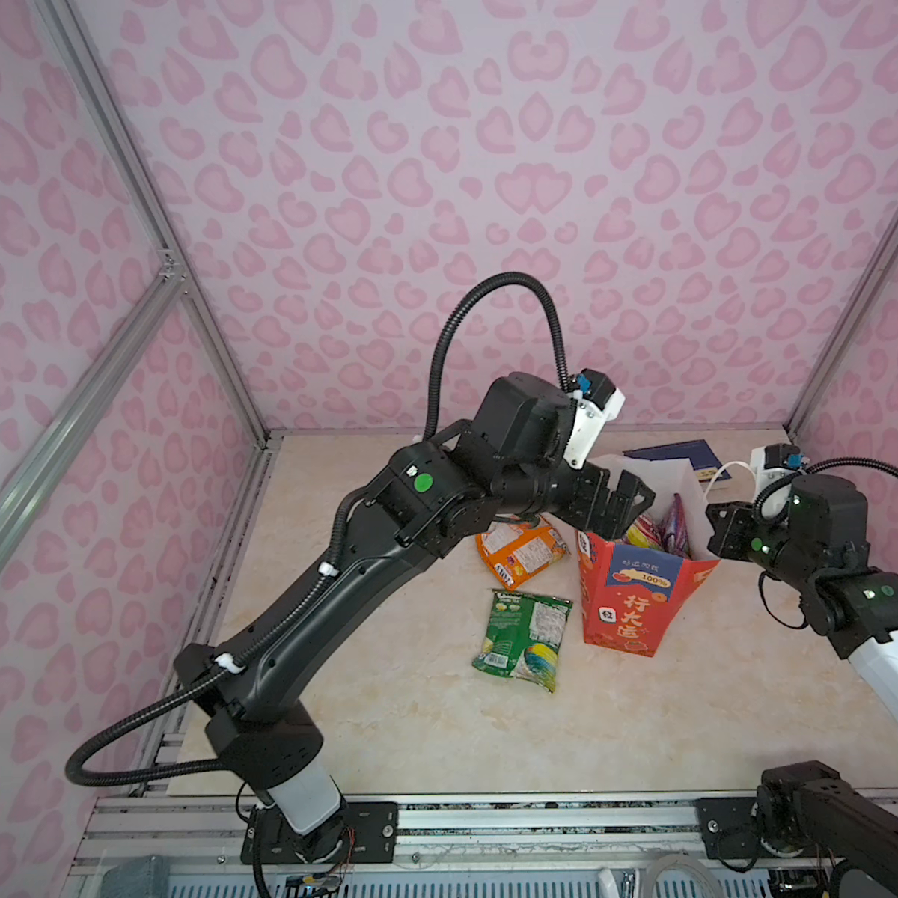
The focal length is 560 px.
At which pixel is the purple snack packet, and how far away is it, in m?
(674, 535), 0.843 m
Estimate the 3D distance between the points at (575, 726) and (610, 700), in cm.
6.9
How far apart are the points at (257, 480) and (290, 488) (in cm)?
9.4
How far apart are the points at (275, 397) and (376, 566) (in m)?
0.897
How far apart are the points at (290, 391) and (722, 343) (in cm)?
88.7
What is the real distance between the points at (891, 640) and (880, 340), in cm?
74.4
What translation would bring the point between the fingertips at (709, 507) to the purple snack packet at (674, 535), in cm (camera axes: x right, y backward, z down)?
-2.3, -7.8, 4.6
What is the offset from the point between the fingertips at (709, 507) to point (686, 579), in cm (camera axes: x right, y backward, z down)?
-3.8, 2.3, 9.4
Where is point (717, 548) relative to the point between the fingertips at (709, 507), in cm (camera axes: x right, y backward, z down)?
-2.7, 9.8, 4.4
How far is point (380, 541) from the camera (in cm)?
42.0
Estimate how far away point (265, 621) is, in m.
0.425
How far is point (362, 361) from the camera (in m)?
1.128
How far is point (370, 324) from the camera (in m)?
1.064
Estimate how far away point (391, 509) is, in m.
0.427
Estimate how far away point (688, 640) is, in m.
0.926
